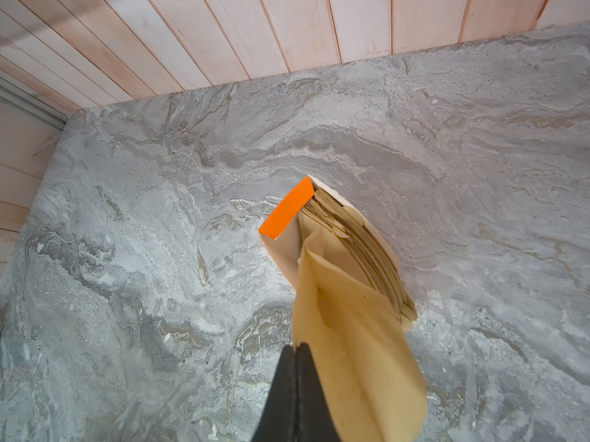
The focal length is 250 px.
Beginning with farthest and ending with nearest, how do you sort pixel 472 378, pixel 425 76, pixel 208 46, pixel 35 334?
pixel 35 334 → pixel 208 46 → pixel 425 76 → pixel 472 378

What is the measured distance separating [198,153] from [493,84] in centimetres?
38.7

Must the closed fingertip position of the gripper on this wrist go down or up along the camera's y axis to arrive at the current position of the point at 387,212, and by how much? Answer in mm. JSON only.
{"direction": "up", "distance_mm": 57}

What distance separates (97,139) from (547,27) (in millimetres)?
723

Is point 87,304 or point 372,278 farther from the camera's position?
point 87,304

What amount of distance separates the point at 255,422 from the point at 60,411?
12.48 inches

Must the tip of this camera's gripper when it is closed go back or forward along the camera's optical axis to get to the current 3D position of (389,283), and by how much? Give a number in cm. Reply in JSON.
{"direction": "forward", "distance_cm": 9.3}

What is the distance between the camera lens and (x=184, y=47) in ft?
1.191

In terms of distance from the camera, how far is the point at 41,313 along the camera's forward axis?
43.1 cm

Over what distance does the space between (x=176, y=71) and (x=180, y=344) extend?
0.396 m

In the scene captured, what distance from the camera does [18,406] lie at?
39.0 centimetres

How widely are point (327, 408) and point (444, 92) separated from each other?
31.6 cm

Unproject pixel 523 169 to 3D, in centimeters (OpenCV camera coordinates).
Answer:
(21.1, -4.5, 22.7)

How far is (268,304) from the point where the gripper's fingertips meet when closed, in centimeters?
19.4

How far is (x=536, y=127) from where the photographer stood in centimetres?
23.1

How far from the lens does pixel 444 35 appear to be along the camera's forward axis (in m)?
0.277

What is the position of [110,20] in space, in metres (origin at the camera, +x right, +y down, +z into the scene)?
(-0.261, -0.267, 0.345)

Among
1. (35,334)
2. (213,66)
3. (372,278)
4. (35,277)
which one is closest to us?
(372,278)

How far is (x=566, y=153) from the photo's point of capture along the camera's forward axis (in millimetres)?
218

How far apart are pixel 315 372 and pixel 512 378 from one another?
0.705ft

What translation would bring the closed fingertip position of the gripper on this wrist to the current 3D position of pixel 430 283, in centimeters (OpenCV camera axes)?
(12.7, 0.6, 13.5)

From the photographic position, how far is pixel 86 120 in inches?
21.74

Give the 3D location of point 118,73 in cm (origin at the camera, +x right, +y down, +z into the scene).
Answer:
(-31.6, -25.0, 44.0)

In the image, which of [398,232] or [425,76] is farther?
[425,76]

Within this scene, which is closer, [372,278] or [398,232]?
[372,278]

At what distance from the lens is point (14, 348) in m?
0.431

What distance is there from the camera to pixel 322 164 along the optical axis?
11.99 inches
